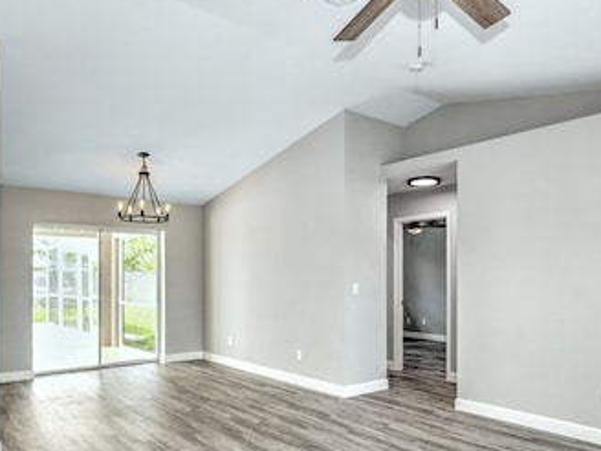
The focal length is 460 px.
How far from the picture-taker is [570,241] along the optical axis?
4261 millimetres

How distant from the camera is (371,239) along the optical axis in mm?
5785

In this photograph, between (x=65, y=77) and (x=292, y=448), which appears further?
(x=65, y=77)

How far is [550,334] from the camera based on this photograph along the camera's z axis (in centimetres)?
425

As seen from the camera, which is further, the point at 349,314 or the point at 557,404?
the point at 349,314

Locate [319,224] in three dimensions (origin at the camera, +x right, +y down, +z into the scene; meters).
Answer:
(0.23, 0.03, 5.85)

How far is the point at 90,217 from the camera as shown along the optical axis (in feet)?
23.5

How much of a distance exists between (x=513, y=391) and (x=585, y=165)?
2161 mm

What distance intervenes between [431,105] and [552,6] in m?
2.61

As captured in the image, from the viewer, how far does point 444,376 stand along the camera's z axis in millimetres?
6494

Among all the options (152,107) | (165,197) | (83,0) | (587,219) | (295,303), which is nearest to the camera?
(83,0)

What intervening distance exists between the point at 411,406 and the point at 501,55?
3.49 metres

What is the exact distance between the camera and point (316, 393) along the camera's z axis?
17.9 feet

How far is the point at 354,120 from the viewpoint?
5817mm

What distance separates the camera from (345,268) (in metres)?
5.48

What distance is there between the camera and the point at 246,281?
23.0 feet

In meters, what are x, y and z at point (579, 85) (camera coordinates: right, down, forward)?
(2.63, -1.27, 4.71)

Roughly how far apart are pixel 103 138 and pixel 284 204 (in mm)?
2379

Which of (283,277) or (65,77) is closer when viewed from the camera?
(65,77)

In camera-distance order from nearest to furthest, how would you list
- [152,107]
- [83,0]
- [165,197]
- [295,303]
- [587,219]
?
1. [83,0]
2. [587,219]
3. [152,107]
4. [295,303]
5. [165,197]

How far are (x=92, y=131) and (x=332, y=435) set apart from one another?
4162 millimetres

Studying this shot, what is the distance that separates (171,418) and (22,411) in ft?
5.45

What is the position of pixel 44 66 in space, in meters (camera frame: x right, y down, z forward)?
(-2.22, -1.33, 4.18)
